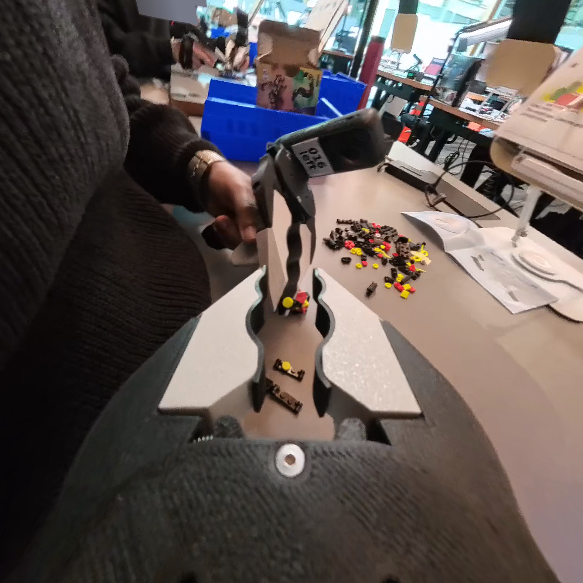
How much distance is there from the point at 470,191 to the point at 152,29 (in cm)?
107.6

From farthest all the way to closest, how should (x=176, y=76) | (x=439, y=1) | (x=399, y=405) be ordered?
1. (x=439, y=1)
2. (x=176, y=76)
3. (x=399, y=405)

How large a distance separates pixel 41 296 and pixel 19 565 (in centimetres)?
12.3

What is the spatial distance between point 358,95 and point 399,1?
2313 millimetres

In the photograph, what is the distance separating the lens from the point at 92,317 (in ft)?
0.50

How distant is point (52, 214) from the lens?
9.2cm

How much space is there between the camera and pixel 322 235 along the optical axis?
1.286ft

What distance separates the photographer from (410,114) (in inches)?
99.01

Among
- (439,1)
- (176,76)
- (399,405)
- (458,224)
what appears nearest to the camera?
(399,405)

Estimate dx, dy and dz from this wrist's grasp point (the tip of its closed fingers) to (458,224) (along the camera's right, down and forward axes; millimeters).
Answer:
(310, -111, 302)

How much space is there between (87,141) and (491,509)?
0.18m

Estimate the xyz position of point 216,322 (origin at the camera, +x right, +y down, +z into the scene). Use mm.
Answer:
(-28, 12, 92)

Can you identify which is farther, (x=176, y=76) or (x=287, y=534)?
(x=176, y=76)

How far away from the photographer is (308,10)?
3.87 m

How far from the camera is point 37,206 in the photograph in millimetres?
86

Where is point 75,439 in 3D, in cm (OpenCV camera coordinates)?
(-11.7, 8.0, 13.2)

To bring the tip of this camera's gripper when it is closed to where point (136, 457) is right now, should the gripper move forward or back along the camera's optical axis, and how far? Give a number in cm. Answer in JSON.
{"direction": "back", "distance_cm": 9.9}

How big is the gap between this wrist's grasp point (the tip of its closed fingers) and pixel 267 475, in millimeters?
116

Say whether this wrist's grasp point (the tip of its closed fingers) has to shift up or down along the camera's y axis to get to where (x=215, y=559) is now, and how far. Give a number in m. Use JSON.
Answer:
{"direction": "down", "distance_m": 0.056}

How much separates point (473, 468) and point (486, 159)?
240.3cm

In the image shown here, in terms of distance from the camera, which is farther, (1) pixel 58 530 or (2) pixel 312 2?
(2) pixel 312 2

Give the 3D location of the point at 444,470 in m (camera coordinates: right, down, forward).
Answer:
(0.033, 0.038, 0.052)

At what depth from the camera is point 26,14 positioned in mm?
79

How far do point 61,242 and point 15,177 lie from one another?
0.100 feet

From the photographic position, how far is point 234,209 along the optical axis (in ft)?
0.83

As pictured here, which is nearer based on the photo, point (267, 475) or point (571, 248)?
point (267, 475)

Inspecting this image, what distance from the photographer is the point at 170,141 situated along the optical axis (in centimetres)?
28.9
